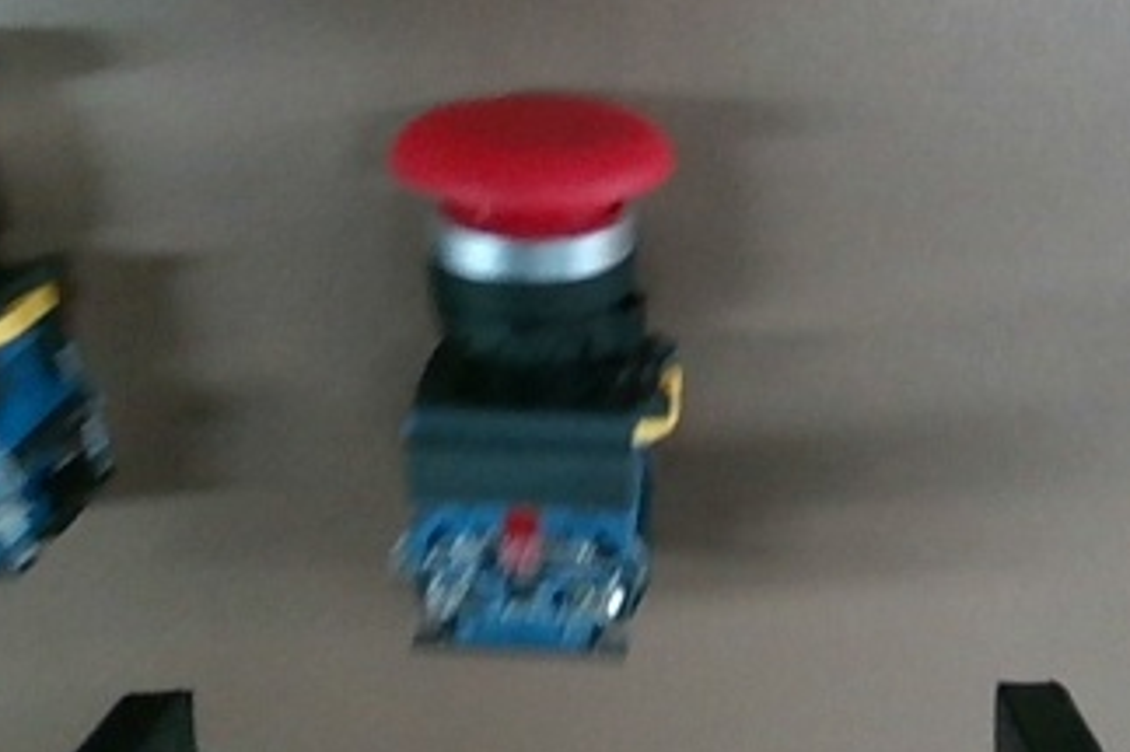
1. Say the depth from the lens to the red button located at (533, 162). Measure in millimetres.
roughly 185 millimetres
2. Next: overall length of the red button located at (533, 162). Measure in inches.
roughly 1.6 inches
